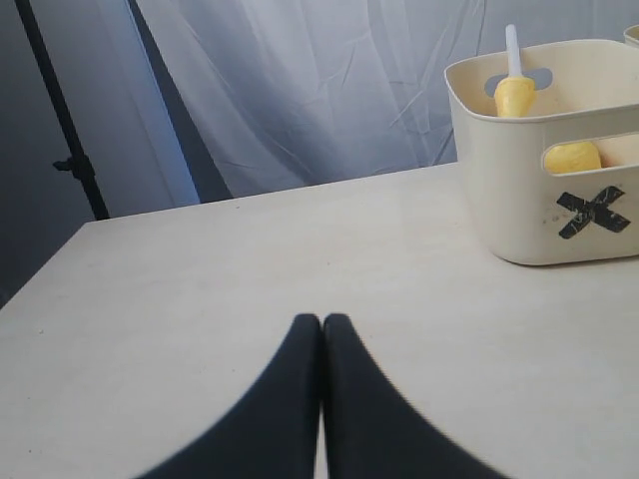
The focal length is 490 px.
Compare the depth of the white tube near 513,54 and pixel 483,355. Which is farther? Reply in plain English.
The white tube near 513,54 sits farther back.
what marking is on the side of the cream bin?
a black x
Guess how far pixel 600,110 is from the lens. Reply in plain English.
Depth: 36.0 cm.
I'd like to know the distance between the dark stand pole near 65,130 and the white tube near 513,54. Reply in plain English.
Around 67.4 cm.
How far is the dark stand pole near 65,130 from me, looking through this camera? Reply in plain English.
I'd say 80.0 cm.
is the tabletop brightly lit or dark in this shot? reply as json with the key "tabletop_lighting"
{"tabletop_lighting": "bright"}
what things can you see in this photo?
a pale table with a cream bin holding yellow items, a grey sheet behind it, a dark pole on the left and a dark gripper tip at the bottom.
